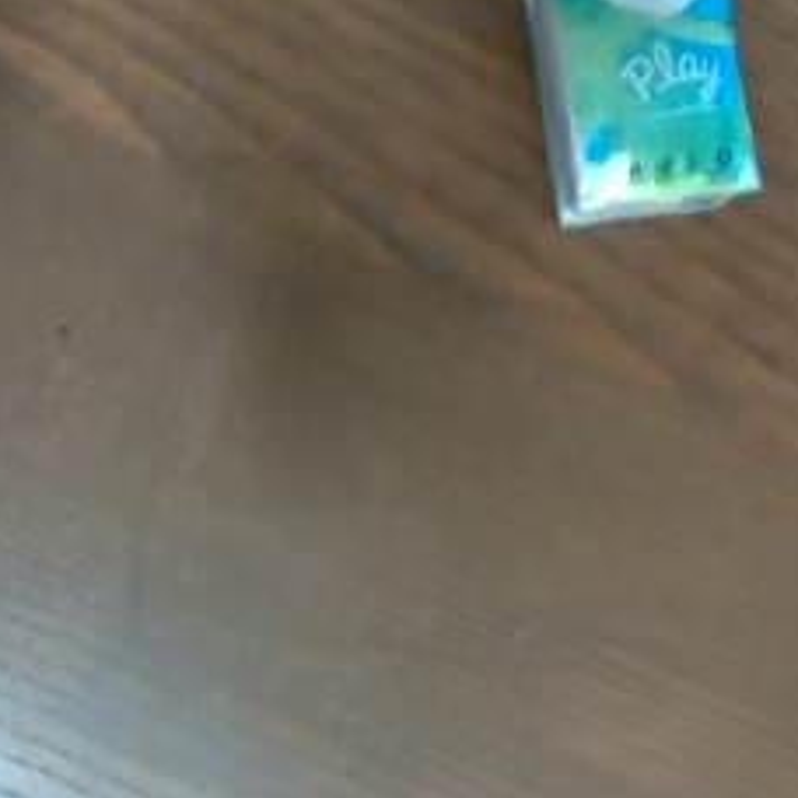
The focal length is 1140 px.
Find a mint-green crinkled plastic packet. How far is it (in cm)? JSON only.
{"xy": [649, 127], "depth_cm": 30.0}
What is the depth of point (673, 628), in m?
0.34
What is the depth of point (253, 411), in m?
0.32
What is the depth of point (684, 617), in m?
0.34
